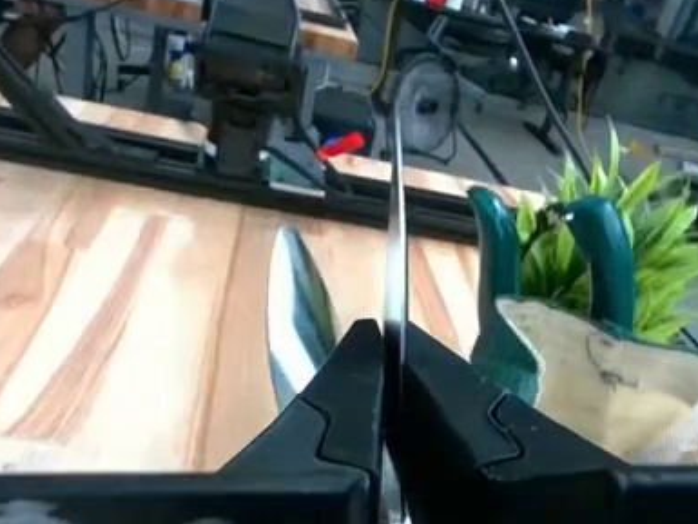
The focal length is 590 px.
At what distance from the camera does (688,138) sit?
4.795 m

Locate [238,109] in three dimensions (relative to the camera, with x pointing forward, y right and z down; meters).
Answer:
(0.491, -0.093, -0.128)

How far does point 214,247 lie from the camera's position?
1.449 feet

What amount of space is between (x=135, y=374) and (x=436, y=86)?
313.8 cm

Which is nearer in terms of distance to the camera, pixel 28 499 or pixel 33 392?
pixel 28 499

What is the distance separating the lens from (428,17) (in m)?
3.435

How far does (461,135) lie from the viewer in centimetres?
383.2

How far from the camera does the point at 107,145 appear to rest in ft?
1.589

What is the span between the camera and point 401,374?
0.090 m

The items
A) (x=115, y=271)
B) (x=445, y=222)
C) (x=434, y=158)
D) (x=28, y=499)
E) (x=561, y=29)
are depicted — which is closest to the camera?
(x=28, y=499)

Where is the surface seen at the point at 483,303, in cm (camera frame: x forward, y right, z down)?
(18.6, 4.2, 1.3)

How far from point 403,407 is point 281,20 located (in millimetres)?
430

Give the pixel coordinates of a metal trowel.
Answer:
[292,318]

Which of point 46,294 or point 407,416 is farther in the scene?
point 46,294

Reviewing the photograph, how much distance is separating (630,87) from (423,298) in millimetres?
4839

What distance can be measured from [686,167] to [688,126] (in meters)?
0.838

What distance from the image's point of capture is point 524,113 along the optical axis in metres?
4.600

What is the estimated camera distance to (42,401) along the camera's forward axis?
0.925 ft
